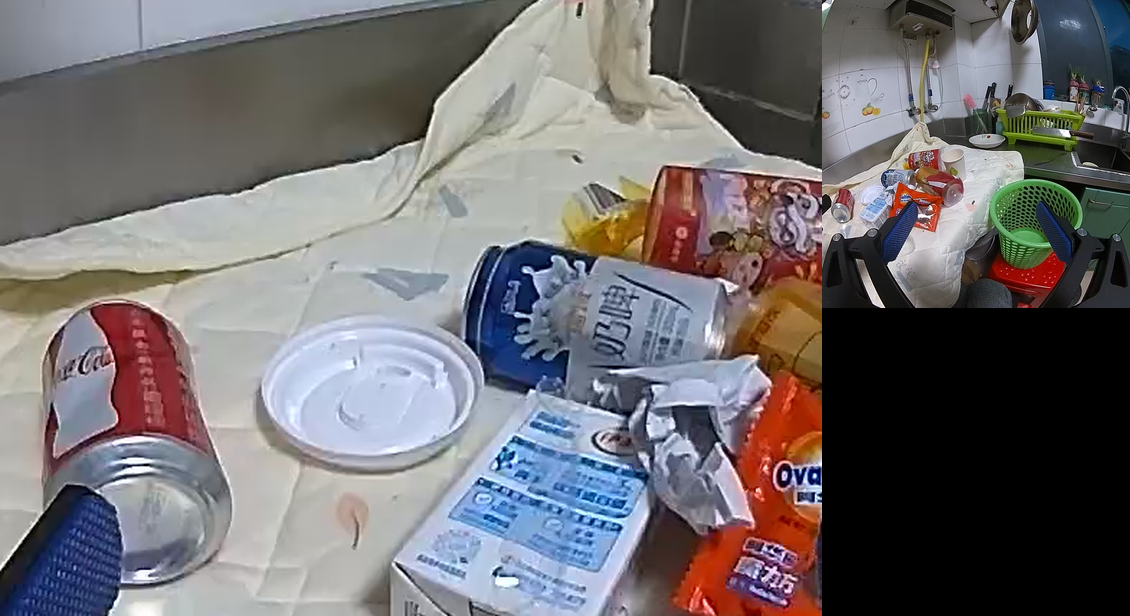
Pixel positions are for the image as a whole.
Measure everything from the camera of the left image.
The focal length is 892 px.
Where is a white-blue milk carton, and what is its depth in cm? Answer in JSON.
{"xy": [528, 541], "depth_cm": 26.6}
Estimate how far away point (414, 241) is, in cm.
54.3
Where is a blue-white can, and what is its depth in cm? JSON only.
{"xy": [592, 311], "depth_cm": 37.2}
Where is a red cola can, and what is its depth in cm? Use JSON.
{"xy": [134, 433], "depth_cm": 26.2}
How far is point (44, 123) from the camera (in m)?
0.441
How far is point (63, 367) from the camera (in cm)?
30.4
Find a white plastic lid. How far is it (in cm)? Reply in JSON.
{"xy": [371, 390], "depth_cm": 39.1}
